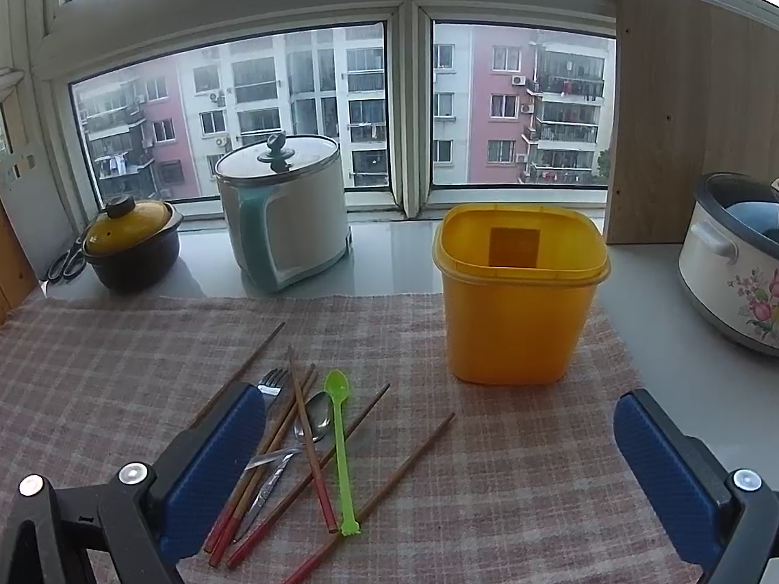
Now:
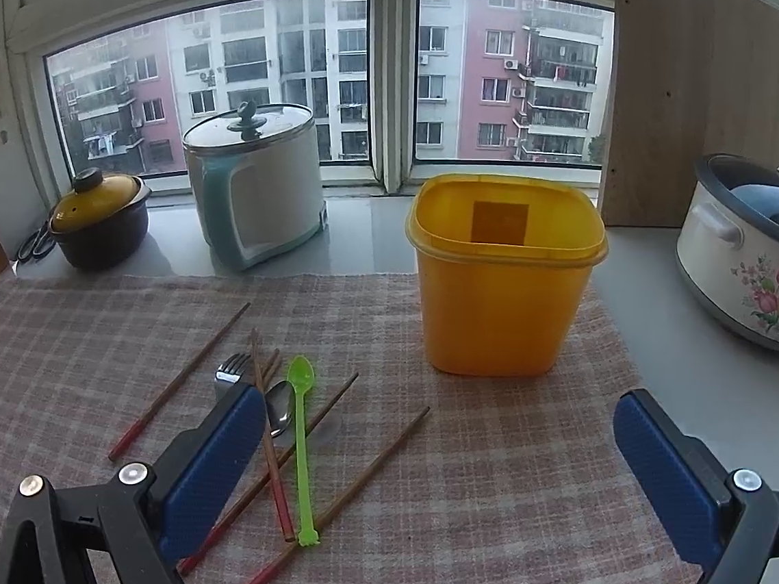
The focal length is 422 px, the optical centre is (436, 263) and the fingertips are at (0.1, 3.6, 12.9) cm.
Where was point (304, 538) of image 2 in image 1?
[346, 529]
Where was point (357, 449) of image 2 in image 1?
[390, 451]
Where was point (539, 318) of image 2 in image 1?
[550, 332]
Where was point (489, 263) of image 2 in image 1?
[505, 284]
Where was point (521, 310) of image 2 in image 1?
[534, 325]
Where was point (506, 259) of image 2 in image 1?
[520, 280]
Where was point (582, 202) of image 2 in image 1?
[587, 226]
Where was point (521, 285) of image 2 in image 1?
[534, 304]
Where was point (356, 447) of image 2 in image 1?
[389, 449]
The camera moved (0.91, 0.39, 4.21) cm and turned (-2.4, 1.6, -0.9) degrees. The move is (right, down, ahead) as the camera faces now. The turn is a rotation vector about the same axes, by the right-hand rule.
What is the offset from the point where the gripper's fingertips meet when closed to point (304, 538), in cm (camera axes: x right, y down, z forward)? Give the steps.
Same point in image 1: (346, 529)
Lens distortion: too large to triangulate
Depth ≈ 21.4 cm
Right of the camera ≈ -8.3 cm
Down from the camera ≈ 17.2 cm
From the fingertips = (right, down, depth) − fingertips = (-8.3, 17.2, 21.4) − (0.1, 3.6, 12.9) = (-8.4, 13.6, 8.5) cm
Between the fingers? no
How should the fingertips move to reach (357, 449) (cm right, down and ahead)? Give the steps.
Same point in image 1: (390, 451)
Lens distortion: too large to triangulate
Depth ≈ 29.4 cm
Right of the camera ≈ -6.0 cm
Down from the camera ≈ 14.1 cm
From the fingertips = (right, down, depth) − fingertips = (-6.0, 14.1, 29.4) − (0.1, 3.6, 12.9) = (-6.1, 10.5, 16.5) cm
Between the fingers? no
